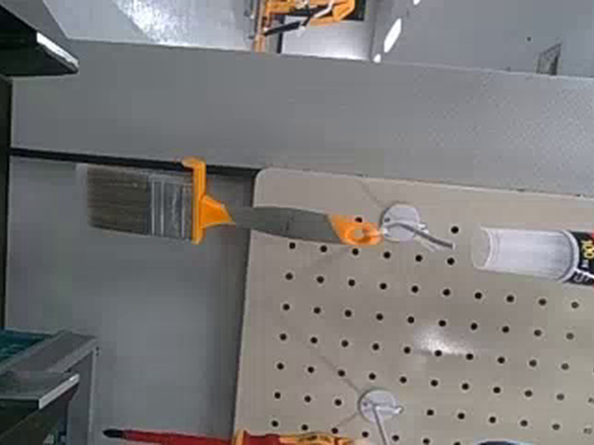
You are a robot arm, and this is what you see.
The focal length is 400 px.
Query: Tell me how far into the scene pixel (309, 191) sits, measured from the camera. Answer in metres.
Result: 0.362 m.
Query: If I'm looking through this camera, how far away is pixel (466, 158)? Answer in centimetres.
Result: 39.0 cm.
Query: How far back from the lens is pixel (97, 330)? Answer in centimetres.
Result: 40.0 cm.
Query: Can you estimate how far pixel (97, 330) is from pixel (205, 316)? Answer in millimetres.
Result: 114 mm.
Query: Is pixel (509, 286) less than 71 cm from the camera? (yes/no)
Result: Yes.
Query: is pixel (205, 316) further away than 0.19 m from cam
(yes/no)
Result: Yes.
